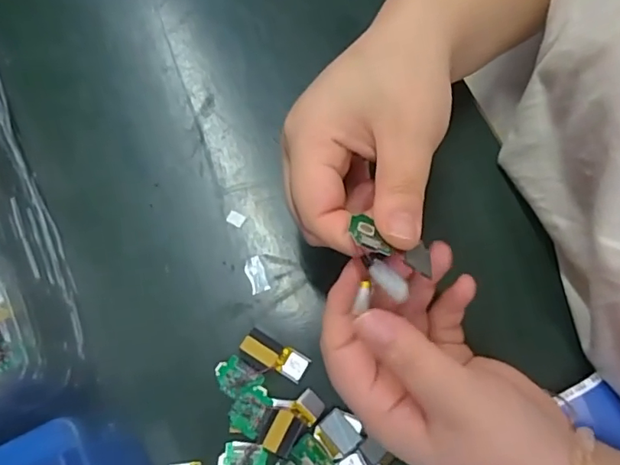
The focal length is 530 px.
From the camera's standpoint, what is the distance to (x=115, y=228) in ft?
1.042

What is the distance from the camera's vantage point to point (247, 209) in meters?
0.325

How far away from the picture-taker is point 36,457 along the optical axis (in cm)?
22.5

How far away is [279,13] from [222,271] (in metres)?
0.184

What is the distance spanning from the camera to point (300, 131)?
0.733 ft

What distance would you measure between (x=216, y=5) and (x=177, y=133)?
10.0cm

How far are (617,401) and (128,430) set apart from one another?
0.261 metres

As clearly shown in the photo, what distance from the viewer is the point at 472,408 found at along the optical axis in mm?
209

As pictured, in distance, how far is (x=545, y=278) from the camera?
32.2 cm

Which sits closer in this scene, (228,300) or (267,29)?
(228,300)

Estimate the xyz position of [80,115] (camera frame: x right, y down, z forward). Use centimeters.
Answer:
(-15.1, -7.7, 34.8)

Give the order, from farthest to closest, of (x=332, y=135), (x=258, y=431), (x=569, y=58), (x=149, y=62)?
1. (x=149, y=62)
2. (x=258, y=431)
3. (x=569, y=58)
4. (x=332, y=135)

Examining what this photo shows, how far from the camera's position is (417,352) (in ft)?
0.691

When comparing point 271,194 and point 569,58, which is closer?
point 569,58

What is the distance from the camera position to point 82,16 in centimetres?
36.7

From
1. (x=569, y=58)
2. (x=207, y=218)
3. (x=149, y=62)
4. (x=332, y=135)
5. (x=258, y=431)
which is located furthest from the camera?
(x=149, y=62)

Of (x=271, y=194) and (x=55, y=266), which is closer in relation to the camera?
(x=55, y=266)

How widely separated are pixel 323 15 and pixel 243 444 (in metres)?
0.277

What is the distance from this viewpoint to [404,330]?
0.211 metres

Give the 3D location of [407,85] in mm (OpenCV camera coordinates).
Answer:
(42, -64, 229)

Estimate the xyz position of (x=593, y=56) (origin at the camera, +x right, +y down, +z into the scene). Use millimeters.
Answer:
(125, -78, 233)

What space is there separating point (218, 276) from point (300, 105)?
123mm

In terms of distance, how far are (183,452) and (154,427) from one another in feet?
0.069
